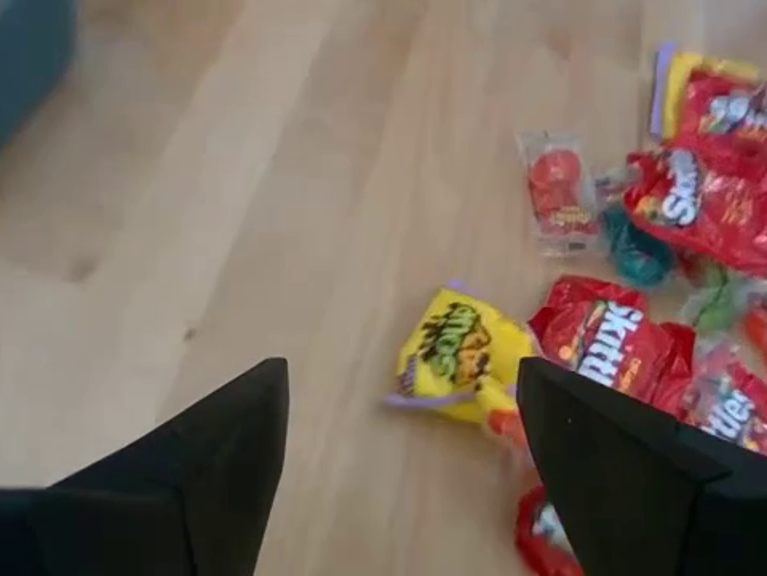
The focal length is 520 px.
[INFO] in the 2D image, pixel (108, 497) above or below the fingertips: below
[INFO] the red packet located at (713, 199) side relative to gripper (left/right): right
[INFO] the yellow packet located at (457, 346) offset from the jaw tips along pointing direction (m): 0.082
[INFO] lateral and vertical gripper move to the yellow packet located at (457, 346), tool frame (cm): 2.5 to the right / 3.1 down
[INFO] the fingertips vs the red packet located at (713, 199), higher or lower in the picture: lower
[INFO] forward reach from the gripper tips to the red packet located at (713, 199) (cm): 14.7
